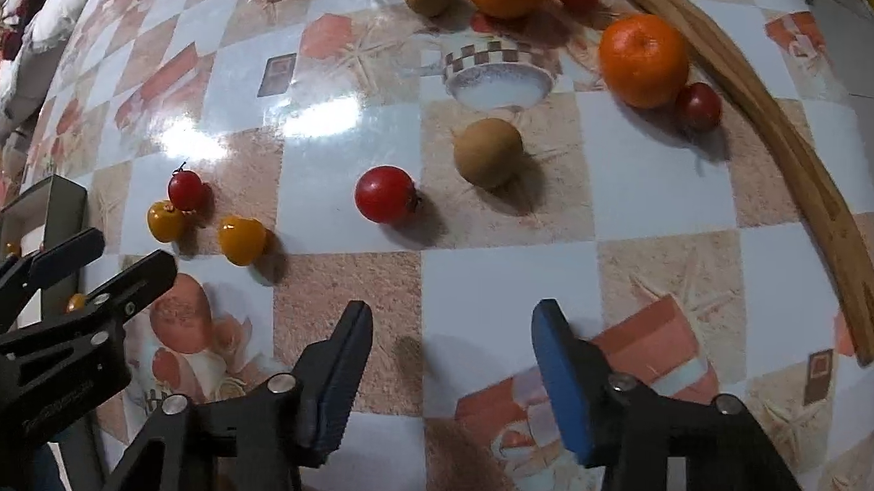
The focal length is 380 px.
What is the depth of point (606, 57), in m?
0.130
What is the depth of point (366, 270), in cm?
14.5
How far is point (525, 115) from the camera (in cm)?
15.0
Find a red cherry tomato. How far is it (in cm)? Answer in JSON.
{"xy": [386, 195], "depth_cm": 13.1}
